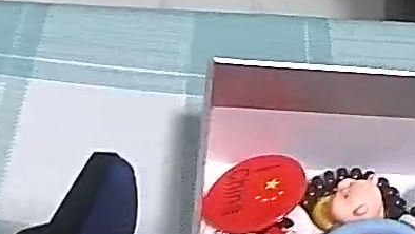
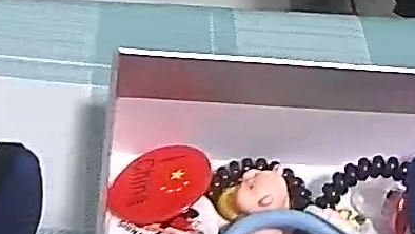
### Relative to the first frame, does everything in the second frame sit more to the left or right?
left

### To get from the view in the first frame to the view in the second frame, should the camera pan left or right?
right

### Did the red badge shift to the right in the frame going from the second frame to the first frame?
yes

